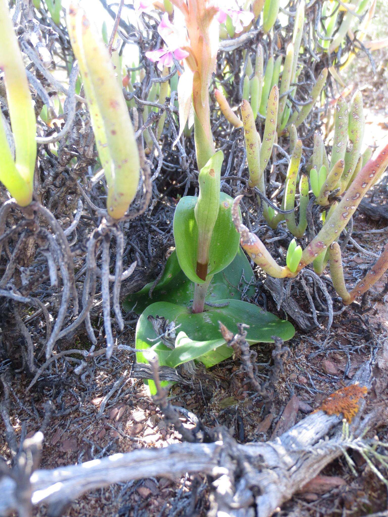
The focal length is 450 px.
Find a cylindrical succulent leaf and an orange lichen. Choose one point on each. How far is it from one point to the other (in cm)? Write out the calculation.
Cylindrical succulent leaf: pixel (106, 113), depth ≈ 14.9 cm
Orange lichen: pixel (344, 402), depth ≈ 19.3 cm
Gap in the image plane ≈ 14.5 cm
Depth gap = 19.3 - 14.9 = 4.4 cm
Distance = √(gap in the image plane² + depth gap²) = √(14.5² + 4.4²) = 15.2 cm
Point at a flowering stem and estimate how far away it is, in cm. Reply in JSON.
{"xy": [201, 124], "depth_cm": 21.8}
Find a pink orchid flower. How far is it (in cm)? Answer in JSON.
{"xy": [171, 43], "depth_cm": 20.3}
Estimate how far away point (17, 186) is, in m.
0.17
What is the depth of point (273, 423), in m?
0.20
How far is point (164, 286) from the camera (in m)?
0.28
